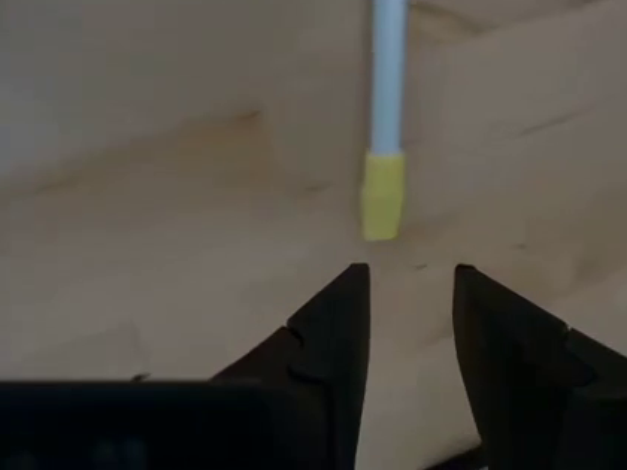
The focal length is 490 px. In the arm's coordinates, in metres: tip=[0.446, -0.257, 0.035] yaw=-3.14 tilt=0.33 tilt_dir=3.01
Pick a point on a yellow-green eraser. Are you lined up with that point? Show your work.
Yellow-green eraser: pixel (384, 181)
Where the gripper would land: (366, 226)
Gap right in the image: about 0.005 m
Gap up in the image: about 0.014 m
Image right, in the arm's axes = (cos(yaw), sin(yaw)) = (cos(-3.14), sin(-3.14)) = (-1.000, -0.002)
Image up, in the arm's axes = (-sin(yaw), cos(yaw)) = (0.002, -1.000)
Move = gap right * image right + gap up * image up = 0.005 * (-1.000, -0.002) + 0.014 * (0.002, -1.000) = (-0.005, -0.014) m
New position = tip + move = (0.446, -0.257) + (-0.005, -0.014) = (0.441, -0.271) m
Distance to move = sqrt((-0.005)^2 + (-0.014)^2) = 0.015 m
Lined up (within 0.02 m)? 0.015 < 0.02, so yes
